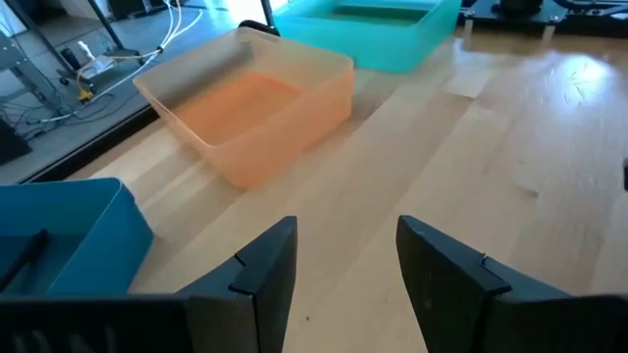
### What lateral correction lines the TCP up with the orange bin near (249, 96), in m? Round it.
0.11 m to the left

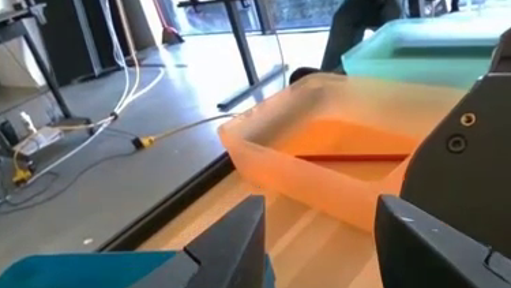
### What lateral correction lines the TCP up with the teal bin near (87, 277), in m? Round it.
0.18 m to the left

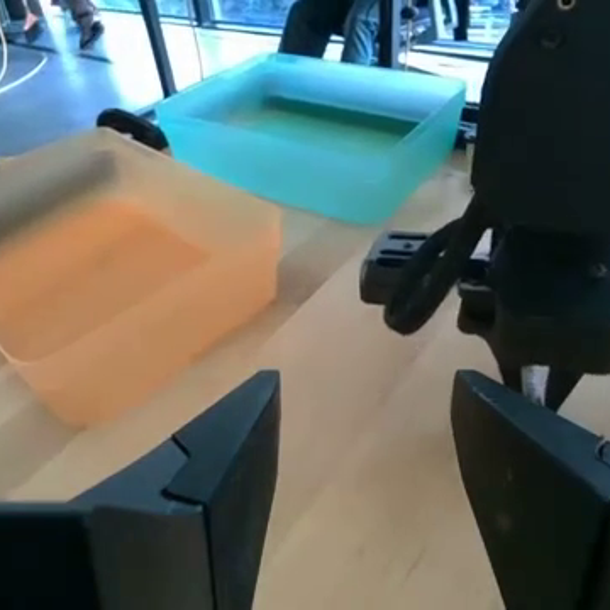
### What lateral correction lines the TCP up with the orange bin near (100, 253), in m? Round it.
0.19 m to the left

